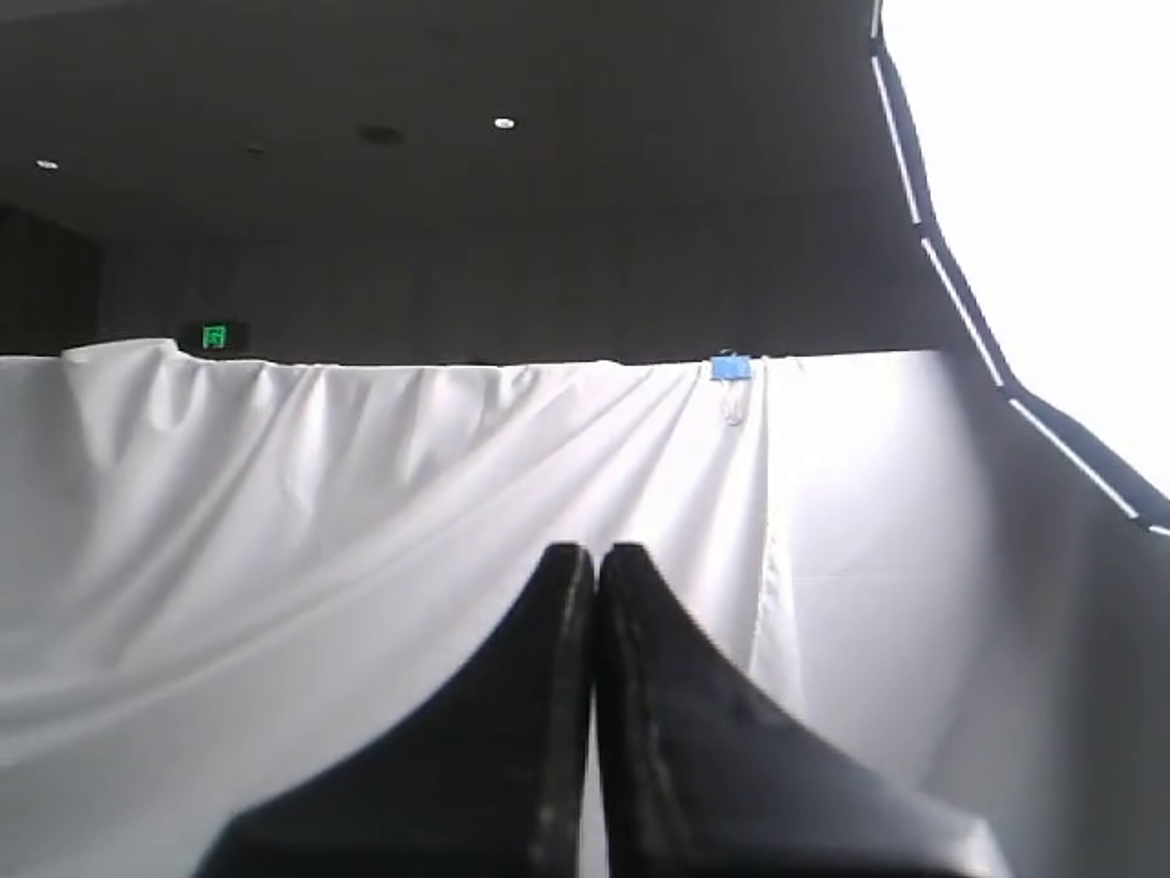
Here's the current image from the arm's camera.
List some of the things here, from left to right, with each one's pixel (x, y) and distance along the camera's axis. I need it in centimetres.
- green exit sign: [211, 339], 457.8 cm
- white fabric curtain: [220, 584], 116.9 cm
- blue clip: [726, 364], 117.1 cm

